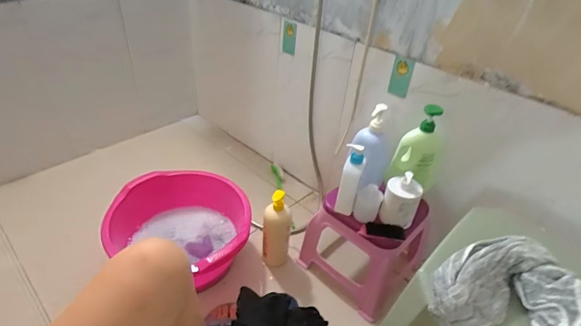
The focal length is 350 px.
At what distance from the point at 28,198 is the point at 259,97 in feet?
3.398

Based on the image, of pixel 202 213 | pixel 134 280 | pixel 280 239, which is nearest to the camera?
pixel 134 280

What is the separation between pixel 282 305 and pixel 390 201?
37.0 cm

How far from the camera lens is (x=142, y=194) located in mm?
1169

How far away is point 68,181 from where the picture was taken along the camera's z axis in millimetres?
1464

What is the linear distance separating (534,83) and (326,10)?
54.7 centimetres

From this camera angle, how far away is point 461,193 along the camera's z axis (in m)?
0.934

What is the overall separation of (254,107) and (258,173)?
0.332 metres

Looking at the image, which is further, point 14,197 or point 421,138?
point 14,197

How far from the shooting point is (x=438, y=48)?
0.860m

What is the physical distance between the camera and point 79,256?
4.827ft

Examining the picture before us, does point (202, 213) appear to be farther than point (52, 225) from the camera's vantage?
No

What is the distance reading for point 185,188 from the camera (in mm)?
1178

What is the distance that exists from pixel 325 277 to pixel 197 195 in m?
0.502

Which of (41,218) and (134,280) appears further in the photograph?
(41,218)

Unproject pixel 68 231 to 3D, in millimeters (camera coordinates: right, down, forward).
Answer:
(-929, 286, 1466)

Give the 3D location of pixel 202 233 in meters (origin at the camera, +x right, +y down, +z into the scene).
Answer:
(-0.282, 0.228, 1.124)

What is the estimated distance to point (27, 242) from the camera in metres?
1.419

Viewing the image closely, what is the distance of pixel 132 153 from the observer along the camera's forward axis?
1.468m

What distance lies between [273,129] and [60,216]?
0.965 metres

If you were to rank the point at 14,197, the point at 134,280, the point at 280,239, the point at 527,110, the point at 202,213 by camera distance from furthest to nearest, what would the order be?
the point at 14,197
the point at 202,213
the point at 280,239
the point at 527,110
the point at 134,280

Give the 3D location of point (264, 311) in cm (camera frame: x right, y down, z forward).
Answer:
(-5.7, 32.4, 76.3)

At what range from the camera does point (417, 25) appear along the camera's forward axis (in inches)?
34.20
